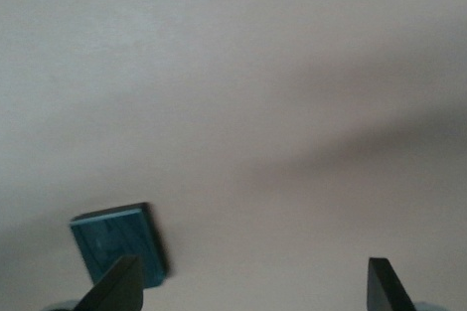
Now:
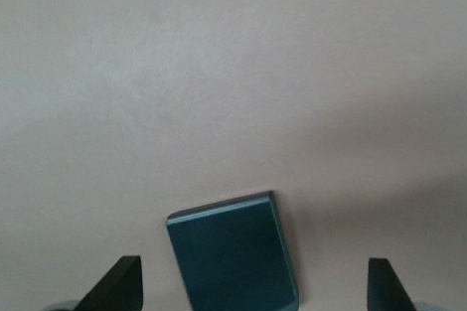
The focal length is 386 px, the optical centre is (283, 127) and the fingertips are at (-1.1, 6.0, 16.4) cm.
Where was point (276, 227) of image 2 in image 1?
[148, 229]
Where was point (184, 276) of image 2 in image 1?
[91, 275]
